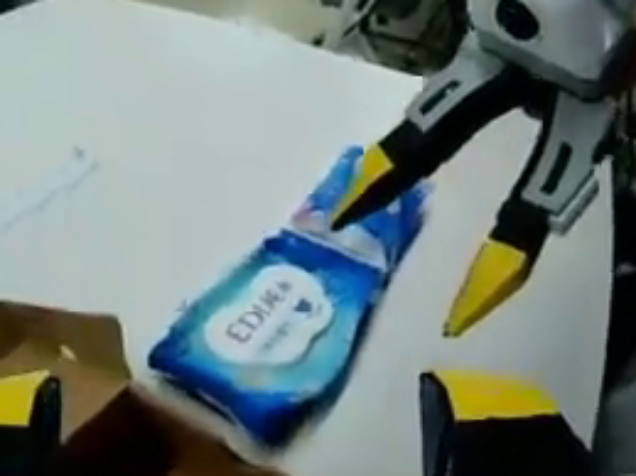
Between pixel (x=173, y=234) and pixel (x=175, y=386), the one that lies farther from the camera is pixel (x=173, y=234).
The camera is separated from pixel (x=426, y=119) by 11 inches.
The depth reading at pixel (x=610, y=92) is 9 inches.
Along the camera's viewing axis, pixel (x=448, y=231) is 21 inches out.
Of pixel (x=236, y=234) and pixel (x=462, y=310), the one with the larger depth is pixel (x=236, y=234).
